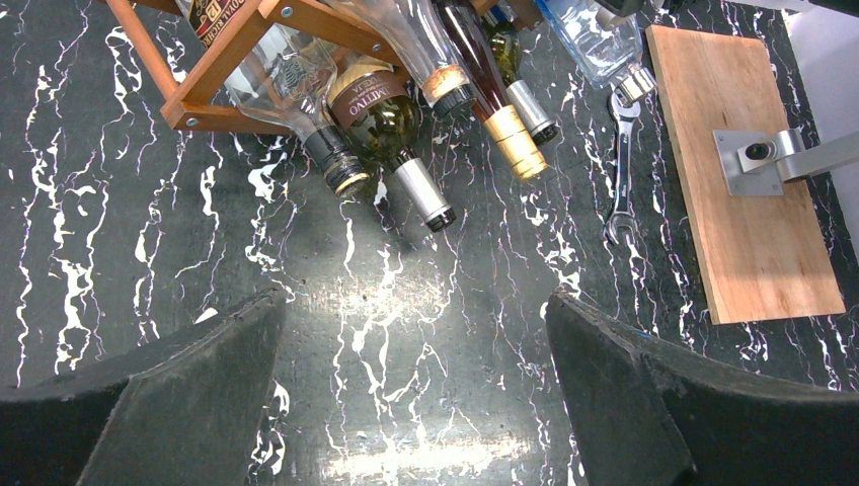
> With the wine rack seen at (188, 111) as the goal, is the required motion of the dark bottle seen at (502, 32) to the left or to the right in the image? Return JSON.
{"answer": "left"}
> Camera directions only: what left/right, up/down and forward/back move takes the dark bottle seen at (502, 32) to the dark-labelled bottle seen at (279, 83)? In mm, please. Positive means right and up and forward. Return JSON.
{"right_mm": -187, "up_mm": -105, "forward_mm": -140}
> Direction check: does moving the wine rack seen at (188, 111) to the wine bottle seen at (374, 108) mean going left or right in the image? Return JSON.
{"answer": "right"}
> Is the dark bottle seen at (502, 32) a place that the wine rack seen at (188, 111) reaches by moving closer to the camera or farther from the camera? Return JSON.
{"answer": "farther"}
> Determine whether the wine bottle seen at (374, 108) is down or up from the dark bottle seen at (502, 32) in the image. Return JSON.
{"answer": "down"}
